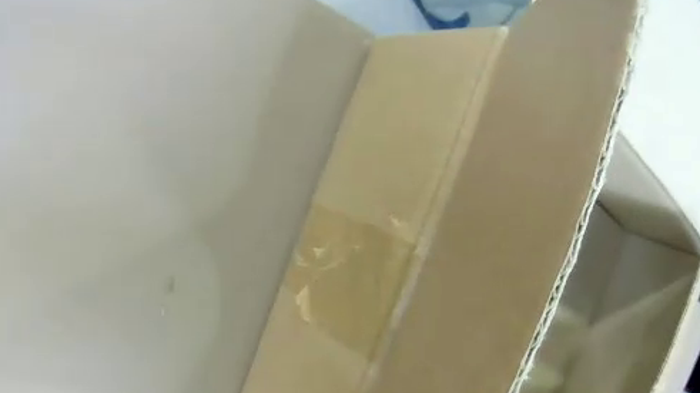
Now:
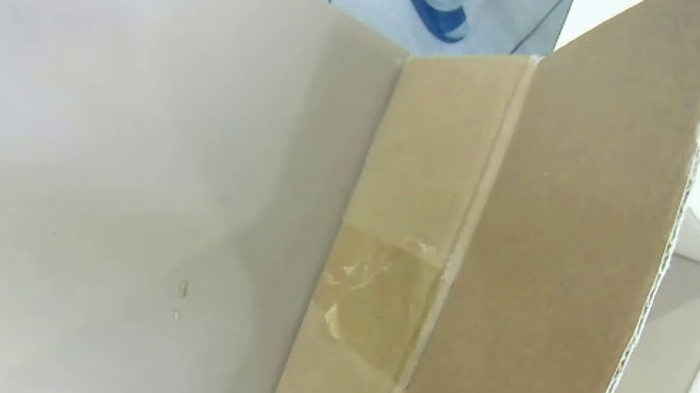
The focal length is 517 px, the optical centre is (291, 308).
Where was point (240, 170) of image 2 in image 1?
[206, 158]
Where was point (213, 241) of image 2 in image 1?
[179, 231]
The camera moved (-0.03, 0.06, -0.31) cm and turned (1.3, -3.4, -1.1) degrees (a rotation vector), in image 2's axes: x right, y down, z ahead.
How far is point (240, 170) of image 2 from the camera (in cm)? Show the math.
In image 1: (206, 158)
Lens distortion: small
With the camera's turn undone = (206, 158) rotated by (-1.3, 3.4, 1.1) degrees = (240, 170)
Parallax in x = 240 − 240 = 0 px, too small to triangulate
Estimated depth ≈ 26.9 cm
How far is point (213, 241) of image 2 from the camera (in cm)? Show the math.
In image 1: (179, 231)
Lens distortion: small
With the camera's turn undone = (179, 231) rotated by (-1.3, 3.4, 1.1) degrees = (212, 242)
Parallax in x = 212 − 213 = -1 px, too small to triangulate
Estimated depth ≈ 27.2 cm
